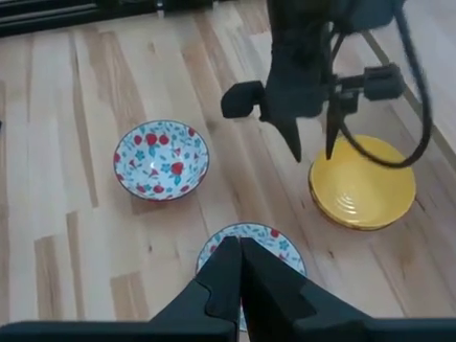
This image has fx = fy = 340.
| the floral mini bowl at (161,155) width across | 4.8 inches |
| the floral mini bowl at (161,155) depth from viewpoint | 19.0 inches |
